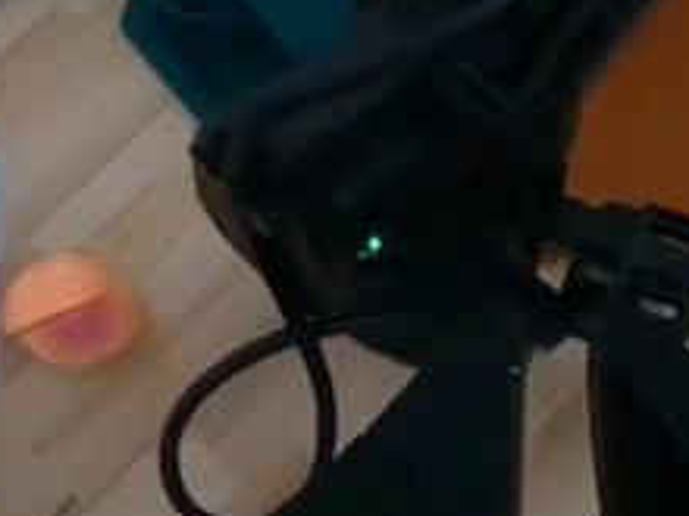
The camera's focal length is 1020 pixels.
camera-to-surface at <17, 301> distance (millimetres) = 458
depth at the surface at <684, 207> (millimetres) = 485
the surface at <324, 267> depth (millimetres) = 276
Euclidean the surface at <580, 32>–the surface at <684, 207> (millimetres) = 258
